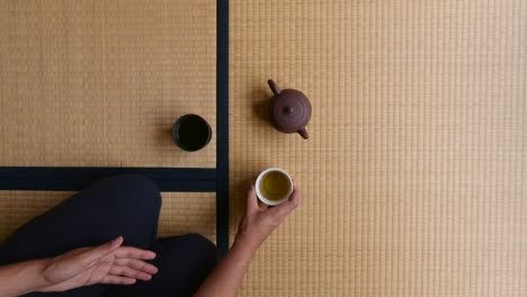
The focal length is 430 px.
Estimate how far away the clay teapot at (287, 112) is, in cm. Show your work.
Edges: (268, 79), (307, 138)
Real size ~ 17.3 cm
Apparent size = sqrt((307 - 268)**2 + (138 - 79)**2) = 71 px
Distance = focal length * real size / apparent size = 430 * 17.3 / 71 = 104.8 cm
